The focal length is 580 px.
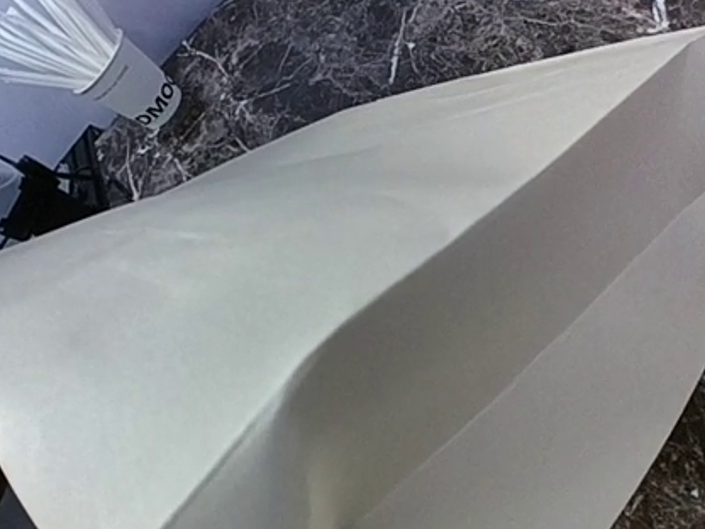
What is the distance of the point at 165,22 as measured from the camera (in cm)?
72.5

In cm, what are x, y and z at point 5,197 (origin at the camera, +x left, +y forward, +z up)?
(35.6, 52.2, 7.0)

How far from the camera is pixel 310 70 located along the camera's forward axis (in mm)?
536

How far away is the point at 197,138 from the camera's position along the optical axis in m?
0.599

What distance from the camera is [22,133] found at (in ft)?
2.380

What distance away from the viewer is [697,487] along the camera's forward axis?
0.245 meters

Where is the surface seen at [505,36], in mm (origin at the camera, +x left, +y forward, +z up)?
(-121, 422, 178)

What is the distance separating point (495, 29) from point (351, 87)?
0.136m

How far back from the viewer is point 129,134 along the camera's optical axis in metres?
0.696

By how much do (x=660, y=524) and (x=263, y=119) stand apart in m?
0.470

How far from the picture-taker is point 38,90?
2.297ft

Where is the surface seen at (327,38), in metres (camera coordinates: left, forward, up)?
(0.023, 0.543, 0.223)

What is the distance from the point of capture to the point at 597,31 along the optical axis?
1.239 feet

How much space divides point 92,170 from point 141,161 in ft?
0.389

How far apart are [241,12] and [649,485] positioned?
652 mm

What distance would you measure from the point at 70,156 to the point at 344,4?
48.4 centimetres

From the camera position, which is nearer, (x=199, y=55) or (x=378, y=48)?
(x=378, y=48)

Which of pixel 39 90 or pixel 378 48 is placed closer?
pixel 378 48

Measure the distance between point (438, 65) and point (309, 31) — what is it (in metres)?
0.181

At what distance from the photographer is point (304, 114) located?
0.516 m
